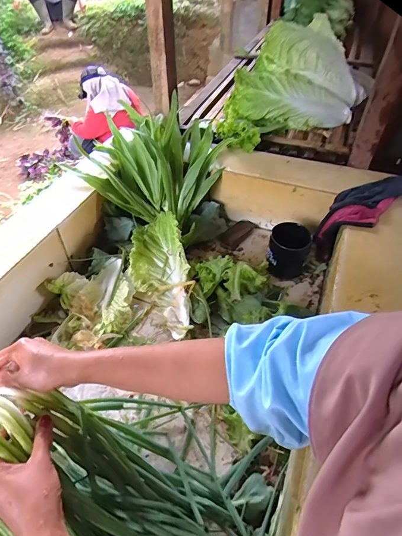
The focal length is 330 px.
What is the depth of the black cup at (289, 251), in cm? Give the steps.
Opposite edges: (289, 222), (289, 280)
Physical size: about 12.6 cm
Size in the image = 280 - 222 = 58 px
Distance = focal length * physical size / size in the image = 330 * 12.6 / 58 = 71.7 cm
